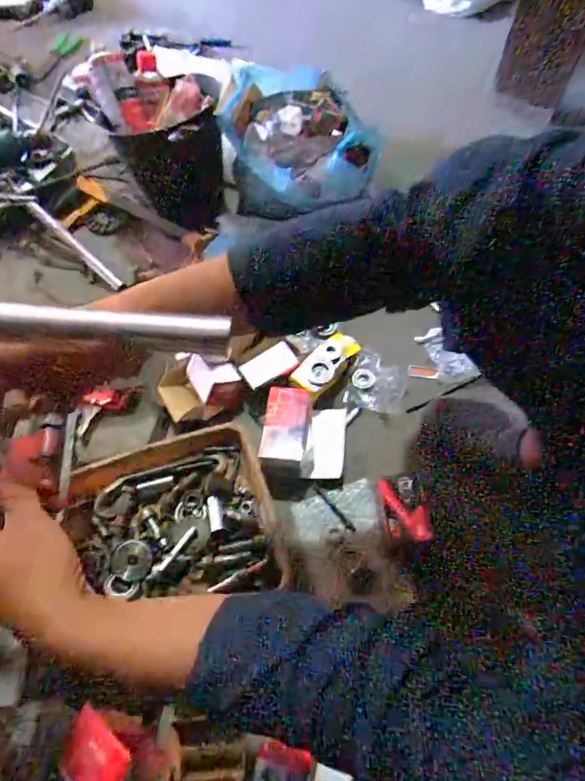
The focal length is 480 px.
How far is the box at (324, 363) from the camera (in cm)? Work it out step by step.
Edges: (349, 336), (303, 389)
Real size ≈ 12.2 cm
Size in pixels = √((349 − 303)² + (389 − 336)²) = 70 px
Depth = focal length × real size ÷ size in pixels = 480 × 12.2 ÷ 70 = 83.7 cm
